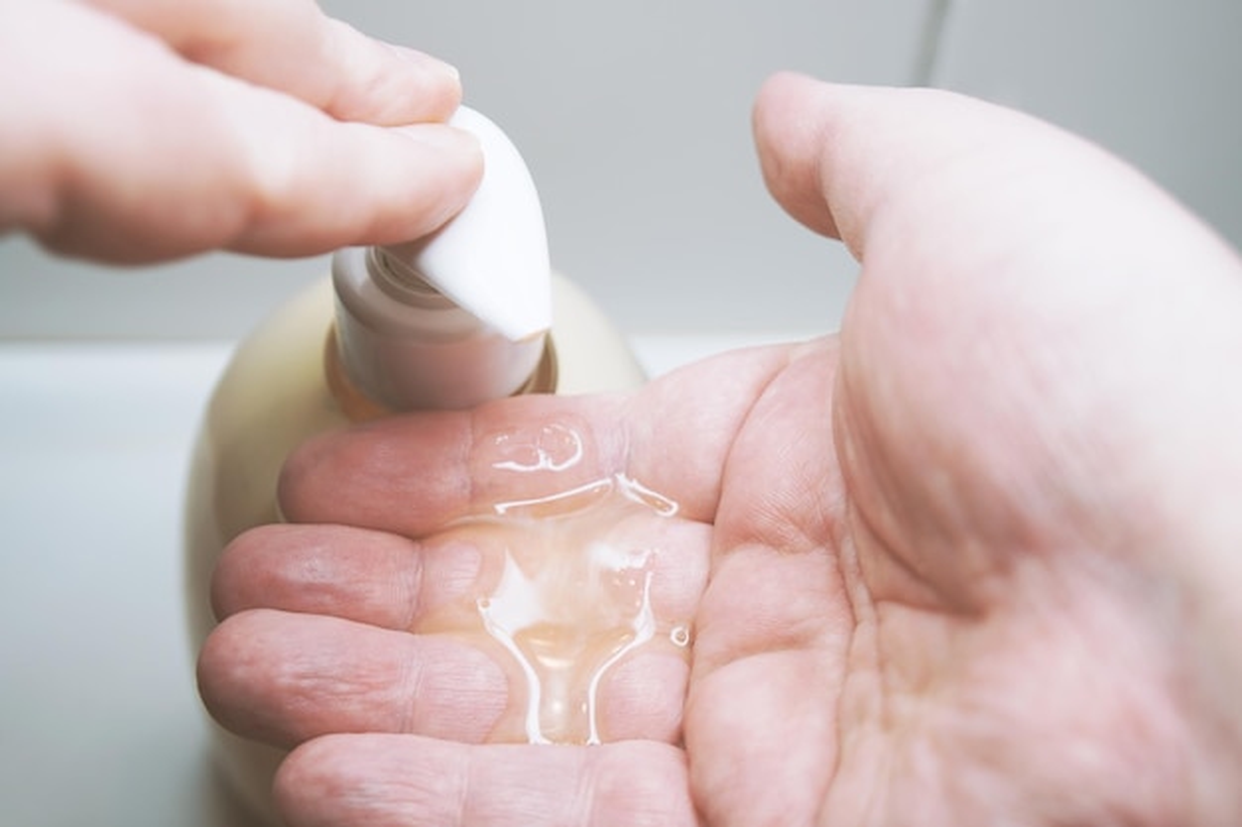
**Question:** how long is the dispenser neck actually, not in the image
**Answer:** 3.7 cm.

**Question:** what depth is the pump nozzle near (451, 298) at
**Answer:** 29.2 cm.

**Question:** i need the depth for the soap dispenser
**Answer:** 32.0 cm.

